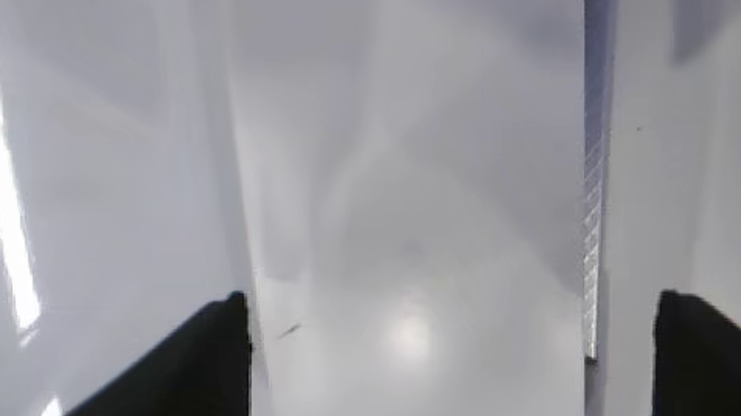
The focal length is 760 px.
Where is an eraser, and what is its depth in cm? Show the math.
Location: (412, 218)
Edge pixels: (248, 227), (581, 225)
Apparent span = √((581 − 248)² + (227 − 225)²) = 333 px
Actual span ≈ 5.9 cm
Depth = focal length × actual span ÷ apparent span = 760 × 5.9 ÷ 333 = 13.5 cm
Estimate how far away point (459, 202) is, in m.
0.13
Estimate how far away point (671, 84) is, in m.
0.17
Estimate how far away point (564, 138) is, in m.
0.13
